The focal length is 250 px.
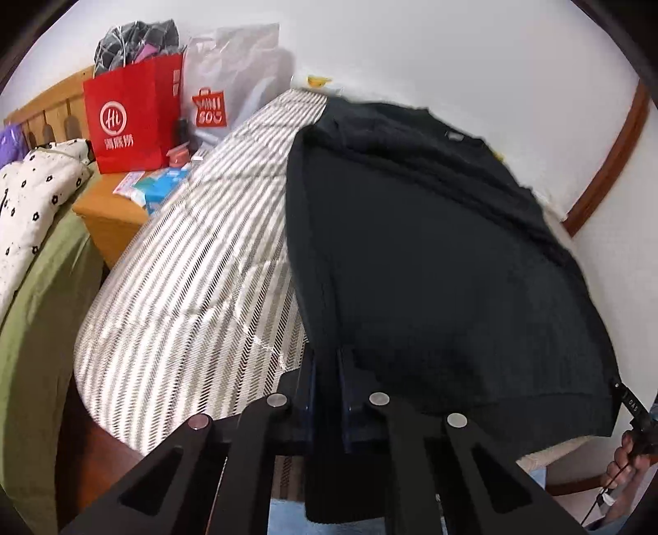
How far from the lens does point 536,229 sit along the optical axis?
0.848ft

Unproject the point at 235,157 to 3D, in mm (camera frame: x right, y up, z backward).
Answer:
(-93, 132, -225)

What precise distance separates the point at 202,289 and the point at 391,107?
48.3cm

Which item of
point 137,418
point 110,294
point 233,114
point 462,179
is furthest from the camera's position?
point 233,114

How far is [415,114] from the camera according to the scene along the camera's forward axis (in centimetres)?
41.4

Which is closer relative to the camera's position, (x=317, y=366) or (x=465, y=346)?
(x=317, y=366)

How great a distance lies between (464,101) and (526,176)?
294 mm

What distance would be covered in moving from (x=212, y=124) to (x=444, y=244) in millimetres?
517

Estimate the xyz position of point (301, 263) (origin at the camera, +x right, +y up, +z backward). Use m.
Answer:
(-0.013, 0.012, -0.138)

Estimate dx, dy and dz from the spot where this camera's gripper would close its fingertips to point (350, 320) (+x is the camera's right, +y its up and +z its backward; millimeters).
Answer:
(15, 13, -19)

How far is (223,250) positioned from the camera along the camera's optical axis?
0.157 metres

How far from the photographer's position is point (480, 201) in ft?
0.845

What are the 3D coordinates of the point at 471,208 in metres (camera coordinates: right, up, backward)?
(0.172, 0.090, -0.251)

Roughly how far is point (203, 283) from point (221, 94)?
0.461 m

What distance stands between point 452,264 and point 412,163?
0.139 metres

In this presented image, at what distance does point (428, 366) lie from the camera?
0.476 feet

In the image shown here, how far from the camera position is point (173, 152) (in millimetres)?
421

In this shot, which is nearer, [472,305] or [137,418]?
[137,418]

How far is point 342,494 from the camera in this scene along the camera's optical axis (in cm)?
9.1

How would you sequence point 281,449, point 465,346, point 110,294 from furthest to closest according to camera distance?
point 465,346
point 110,294
point 281,449

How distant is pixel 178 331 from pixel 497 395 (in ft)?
0.705

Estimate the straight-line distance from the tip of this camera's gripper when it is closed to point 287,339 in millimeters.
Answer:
22

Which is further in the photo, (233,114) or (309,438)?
(233,114)

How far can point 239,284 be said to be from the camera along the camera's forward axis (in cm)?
14.7

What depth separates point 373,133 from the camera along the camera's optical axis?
0.246m

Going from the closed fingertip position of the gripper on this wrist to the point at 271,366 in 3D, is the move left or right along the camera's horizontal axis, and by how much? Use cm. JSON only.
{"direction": "left", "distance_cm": 2.8}

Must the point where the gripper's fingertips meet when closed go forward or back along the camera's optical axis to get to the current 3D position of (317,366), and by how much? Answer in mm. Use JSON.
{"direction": "back", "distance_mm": 24}
